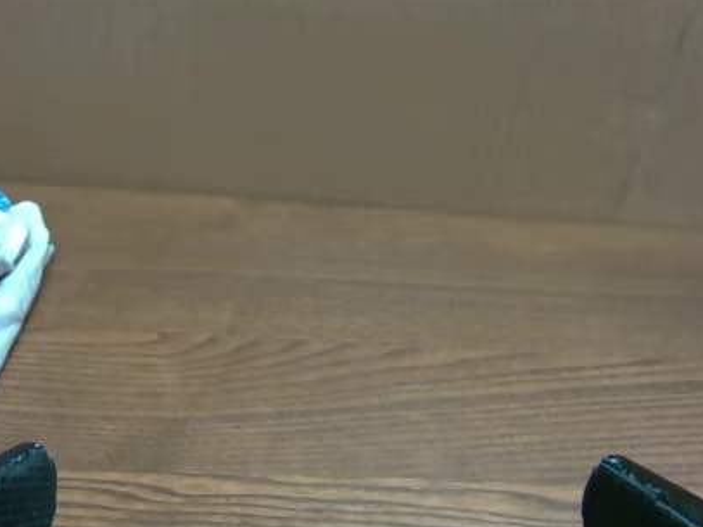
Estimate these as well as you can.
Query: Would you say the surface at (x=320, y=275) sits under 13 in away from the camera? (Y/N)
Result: N
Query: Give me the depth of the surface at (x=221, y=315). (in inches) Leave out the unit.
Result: 16.4
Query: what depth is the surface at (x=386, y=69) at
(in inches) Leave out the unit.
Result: 22.1
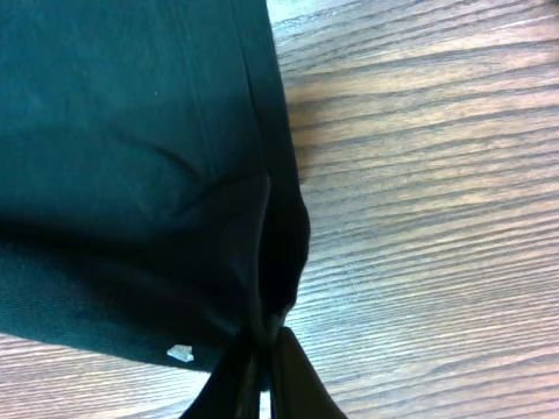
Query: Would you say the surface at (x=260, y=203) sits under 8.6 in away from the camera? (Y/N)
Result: Y
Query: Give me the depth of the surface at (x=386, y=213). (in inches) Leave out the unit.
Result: 6.9
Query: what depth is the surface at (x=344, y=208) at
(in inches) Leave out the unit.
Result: 6.8
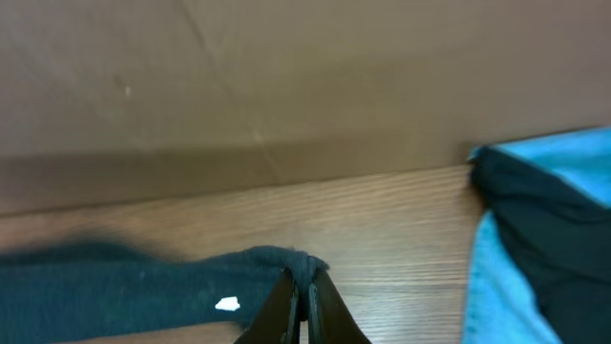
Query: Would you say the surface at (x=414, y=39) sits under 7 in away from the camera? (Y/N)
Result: N
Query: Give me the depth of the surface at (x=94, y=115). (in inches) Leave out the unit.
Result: 13.5
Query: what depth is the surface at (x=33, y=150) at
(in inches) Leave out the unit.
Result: 15.6
